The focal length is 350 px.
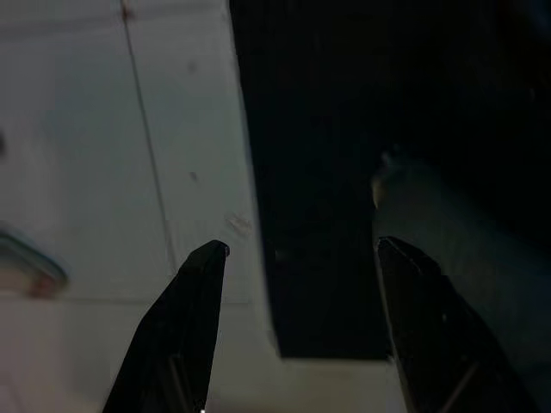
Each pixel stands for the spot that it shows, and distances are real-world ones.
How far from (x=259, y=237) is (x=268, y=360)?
0.952 feet

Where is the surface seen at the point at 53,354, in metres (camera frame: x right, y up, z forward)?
(-0.525, -0.347, 0.815)

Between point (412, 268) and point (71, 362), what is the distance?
3.132ft

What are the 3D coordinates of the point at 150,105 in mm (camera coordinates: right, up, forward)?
(-222, 174, 606)

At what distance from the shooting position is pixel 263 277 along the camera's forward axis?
2.176 feet

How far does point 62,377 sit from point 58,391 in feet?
0.137

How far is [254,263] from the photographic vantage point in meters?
0.655

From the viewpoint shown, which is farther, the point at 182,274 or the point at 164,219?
the point at 164,219

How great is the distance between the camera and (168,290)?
0.081m

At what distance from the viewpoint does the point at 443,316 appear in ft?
0.233

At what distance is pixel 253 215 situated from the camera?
2.050 ft

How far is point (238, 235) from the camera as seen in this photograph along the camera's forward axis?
0.642 metres

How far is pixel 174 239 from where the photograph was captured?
0.677 m

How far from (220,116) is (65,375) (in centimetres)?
72.1

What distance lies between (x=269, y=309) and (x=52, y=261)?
48.5 centimetres

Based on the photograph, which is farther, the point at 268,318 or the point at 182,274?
the point at 268,318

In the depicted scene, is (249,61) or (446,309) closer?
(446,309)

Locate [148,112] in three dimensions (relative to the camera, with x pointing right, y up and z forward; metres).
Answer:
(-0.227, 0.163, 0.610)

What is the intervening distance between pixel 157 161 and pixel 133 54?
182 mm

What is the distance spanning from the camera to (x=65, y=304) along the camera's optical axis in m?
0.785

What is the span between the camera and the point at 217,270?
3.75 inches
